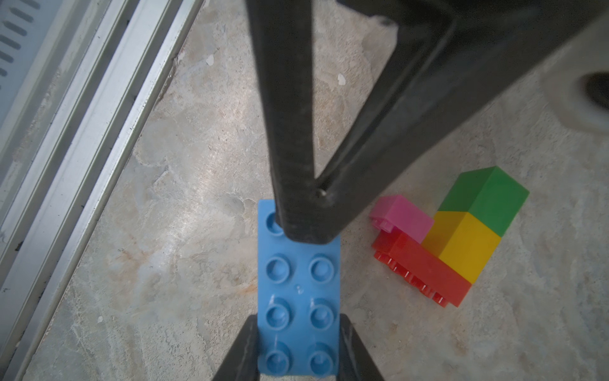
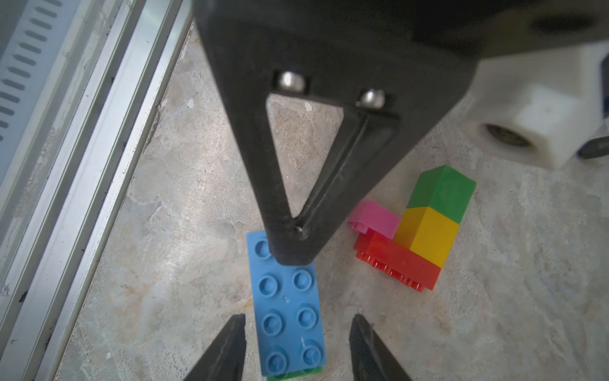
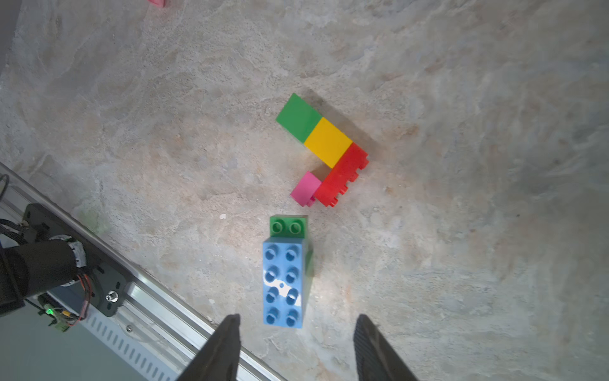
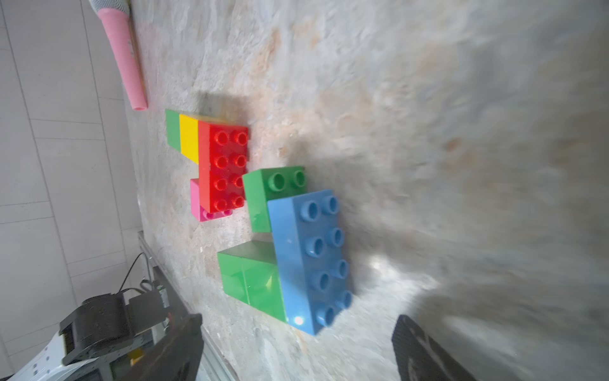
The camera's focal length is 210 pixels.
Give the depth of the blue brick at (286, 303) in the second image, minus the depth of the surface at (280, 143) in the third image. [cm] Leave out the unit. -16.3
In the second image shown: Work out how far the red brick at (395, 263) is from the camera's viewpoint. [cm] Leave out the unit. 17.8
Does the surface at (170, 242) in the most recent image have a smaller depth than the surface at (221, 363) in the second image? No.
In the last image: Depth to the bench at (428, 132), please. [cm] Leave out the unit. 8.4
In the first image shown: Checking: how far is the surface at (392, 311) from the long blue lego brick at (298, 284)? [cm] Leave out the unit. 14.4
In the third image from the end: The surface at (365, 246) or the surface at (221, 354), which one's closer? surface at (221, 354)
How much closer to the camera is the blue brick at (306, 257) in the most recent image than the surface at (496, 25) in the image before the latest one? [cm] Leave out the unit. 11.7
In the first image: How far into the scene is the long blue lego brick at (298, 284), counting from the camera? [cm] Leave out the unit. 8.7
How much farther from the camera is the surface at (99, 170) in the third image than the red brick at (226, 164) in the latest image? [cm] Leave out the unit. 15.1
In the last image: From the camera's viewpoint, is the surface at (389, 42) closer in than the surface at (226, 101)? Yes.
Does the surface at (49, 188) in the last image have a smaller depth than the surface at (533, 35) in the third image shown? No.
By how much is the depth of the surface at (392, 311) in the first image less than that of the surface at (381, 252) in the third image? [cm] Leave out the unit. 5.7
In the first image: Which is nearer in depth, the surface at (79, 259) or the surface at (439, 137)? surface at (439, 137)
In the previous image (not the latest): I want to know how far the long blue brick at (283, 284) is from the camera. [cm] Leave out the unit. 16.5
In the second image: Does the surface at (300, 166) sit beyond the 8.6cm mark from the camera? Yes.
